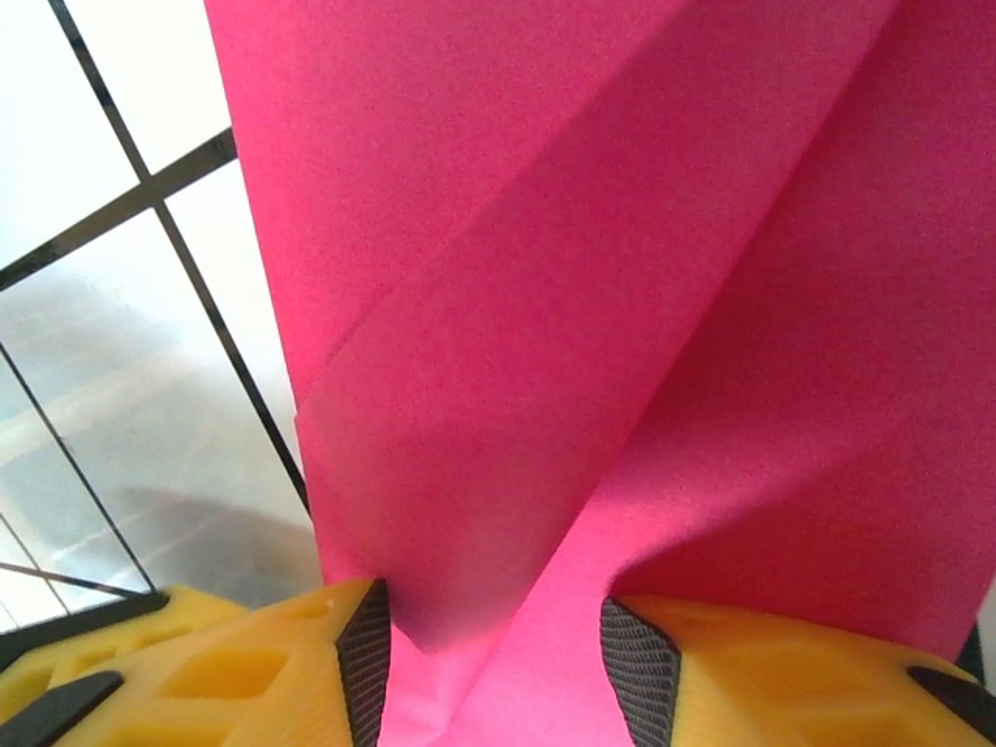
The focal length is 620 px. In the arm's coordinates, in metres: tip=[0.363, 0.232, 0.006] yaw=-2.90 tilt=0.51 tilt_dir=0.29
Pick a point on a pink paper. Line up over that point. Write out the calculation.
Pink paper: pixel (631, 273)
Where the gripper would land: (511, 607)
Error right in the picture ≈ 0.016 m
Error up in the picture ≈ 0.055 m
Picture right, in the arm's axes = (cos(yaw), sin(yaw)) = (cos(-2.90), sin(-2.90)) = (-0.971, -0.239)
Picture up, in the arm's axes = (-sin(yaw), cos(yaw)) = (0.239, -0.971)
Move = error right · picture right + error up · picture up = 0.016 · (-0.971, -0.239) + 0.055 · (0.239, -0.971) = (-0.002, -0.057) m
Goal = tip + move = (0.363, 0.232) + (-0.002, -0.057) = (0.361, 0.175) m
Distance to move = √((-0.002)² + (-0.057)²) = 0.057 m
Lined up before the move (within 0.02 m)? 0.057 ≥ 0.02, so no
